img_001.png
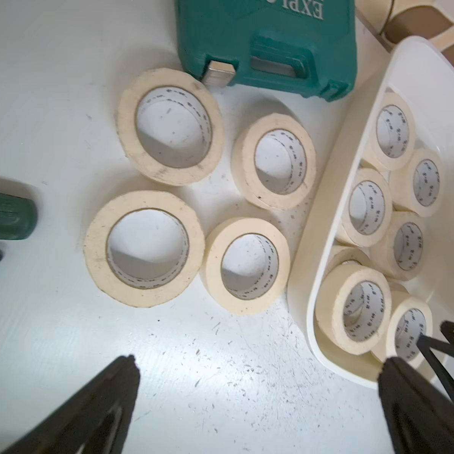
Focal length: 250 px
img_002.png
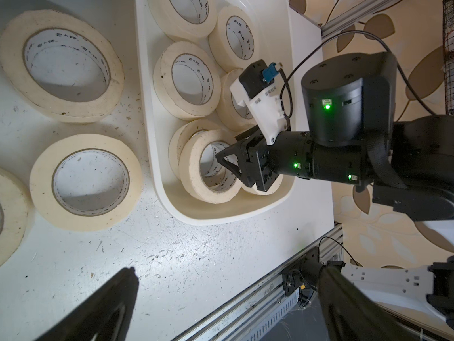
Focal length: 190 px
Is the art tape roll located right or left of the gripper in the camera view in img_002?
left
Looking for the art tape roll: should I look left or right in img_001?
left
